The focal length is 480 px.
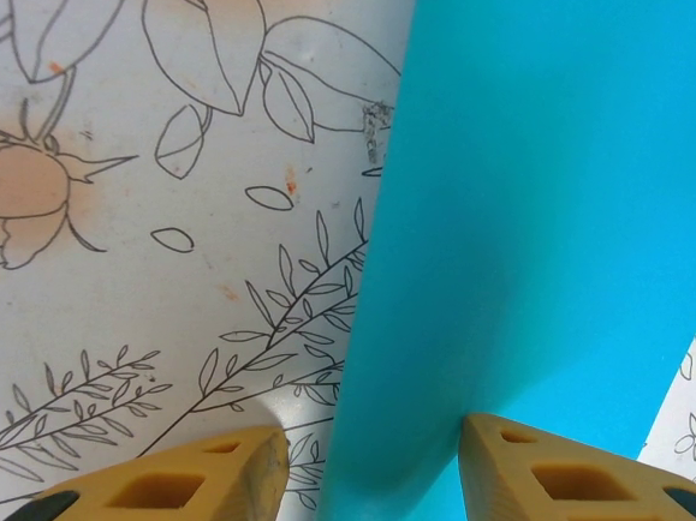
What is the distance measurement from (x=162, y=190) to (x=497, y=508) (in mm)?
68

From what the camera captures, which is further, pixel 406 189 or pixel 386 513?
pixel 386 513

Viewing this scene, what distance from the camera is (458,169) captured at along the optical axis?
76 millimetres

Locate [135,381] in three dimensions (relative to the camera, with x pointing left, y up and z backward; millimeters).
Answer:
(35, -20, -78)

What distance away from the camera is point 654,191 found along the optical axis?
90 millimetres

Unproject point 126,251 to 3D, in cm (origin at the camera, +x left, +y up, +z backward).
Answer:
(3.3, 0.1, -7.0)

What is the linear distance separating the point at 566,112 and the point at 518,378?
0.174ft

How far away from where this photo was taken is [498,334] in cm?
9.1

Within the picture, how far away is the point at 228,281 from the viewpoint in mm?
76

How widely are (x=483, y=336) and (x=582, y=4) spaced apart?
58 millimetres

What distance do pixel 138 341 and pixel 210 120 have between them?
3.7cm

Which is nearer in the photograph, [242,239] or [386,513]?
[242,239]

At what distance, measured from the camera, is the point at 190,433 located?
0.280ft

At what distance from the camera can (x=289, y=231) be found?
76mm

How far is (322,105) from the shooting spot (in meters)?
0.070

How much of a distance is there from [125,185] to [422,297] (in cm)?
5.0

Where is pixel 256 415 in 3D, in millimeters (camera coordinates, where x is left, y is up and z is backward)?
(17, -29, -87)

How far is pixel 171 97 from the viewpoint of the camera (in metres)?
0.064

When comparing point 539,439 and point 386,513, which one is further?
point 386,513

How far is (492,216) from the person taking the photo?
81 mm
